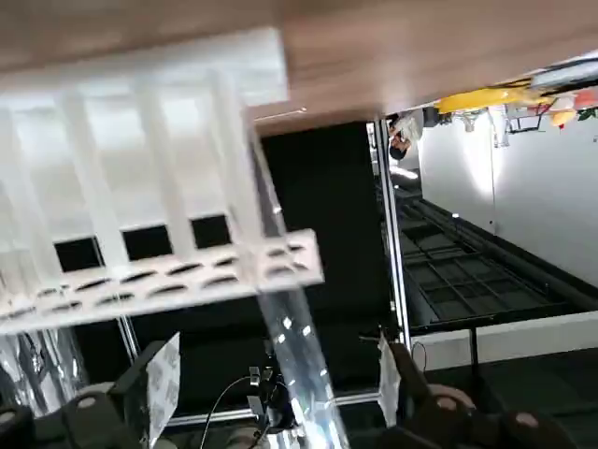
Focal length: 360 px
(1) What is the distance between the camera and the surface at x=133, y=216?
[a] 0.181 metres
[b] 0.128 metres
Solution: [a] 0.181 metres
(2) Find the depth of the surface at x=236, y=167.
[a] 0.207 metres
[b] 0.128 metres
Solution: [b] 0.128 metres
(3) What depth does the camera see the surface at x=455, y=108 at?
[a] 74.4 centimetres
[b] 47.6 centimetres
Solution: [a] 74.4 centimetres
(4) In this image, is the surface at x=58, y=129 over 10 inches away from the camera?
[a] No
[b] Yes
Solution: [a] No
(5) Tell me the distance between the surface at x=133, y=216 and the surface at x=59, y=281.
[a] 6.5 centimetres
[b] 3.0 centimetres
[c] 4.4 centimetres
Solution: [c] 4.4 centimetres
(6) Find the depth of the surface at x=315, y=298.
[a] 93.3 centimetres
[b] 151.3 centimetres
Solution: [b] 151.3 centimetres
